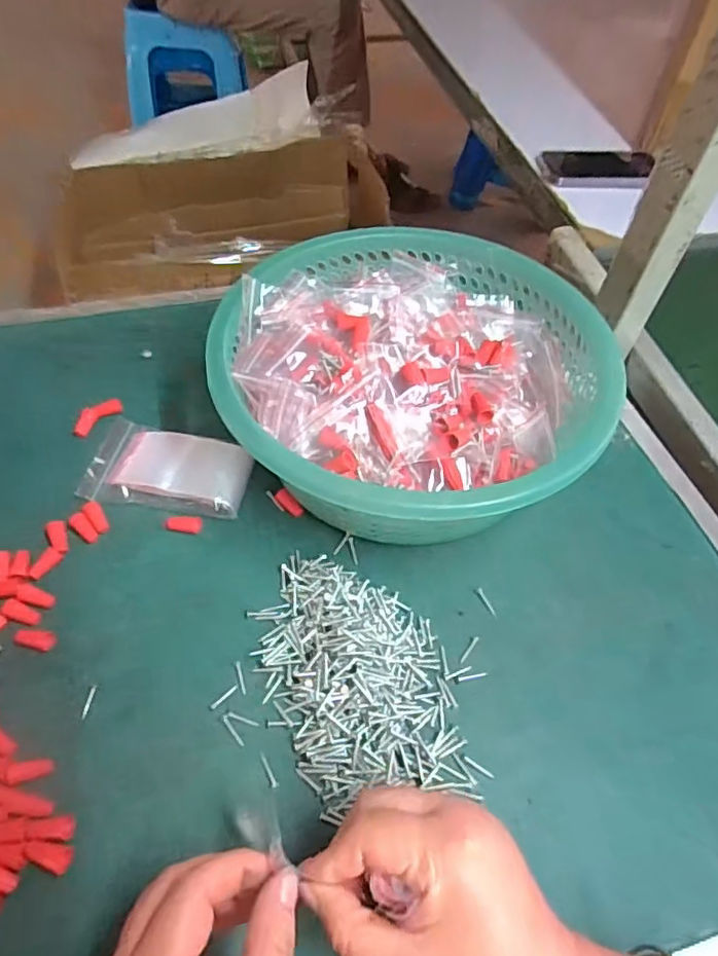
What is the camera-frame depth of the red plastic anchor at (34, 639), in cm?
37.1
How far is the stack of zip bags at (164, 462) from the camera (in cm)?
45.1
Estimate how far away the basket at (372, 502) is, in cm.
44.7
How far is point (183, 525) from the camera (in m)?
0.425
